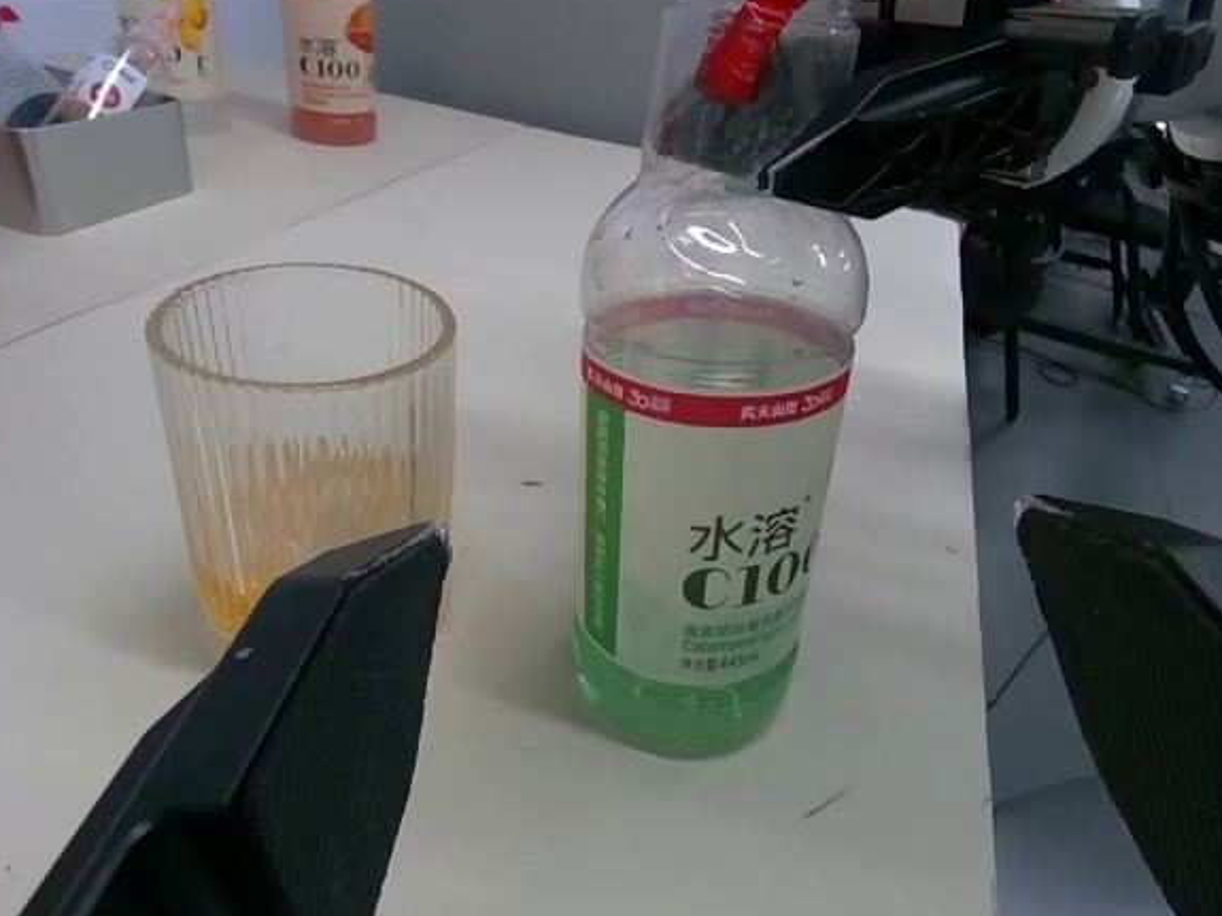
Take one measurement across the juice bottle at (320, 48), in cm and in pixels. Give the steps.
Real size: about 6.1 cm
Endpoints: (286, 50), (373, 47)
Size in pixels = sqrt((373 - 286)^2 + (50 - 47)^2) = 87 px
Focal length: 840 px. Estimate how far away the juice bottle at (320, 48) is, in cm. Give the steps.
Depth = focal length * real size / size in pixels = 840 * 6.1 / 87 = 58.9 cm
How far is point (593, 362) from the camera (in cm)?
18.1
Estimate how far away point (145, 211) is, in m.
0.476
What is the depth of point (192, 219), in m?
0.476
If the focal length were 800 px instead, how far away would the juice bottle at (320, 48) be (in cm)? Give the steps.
Depth = focal length * real size / size in pixels = 800 * 6.1 / 87 = 56.1 cm
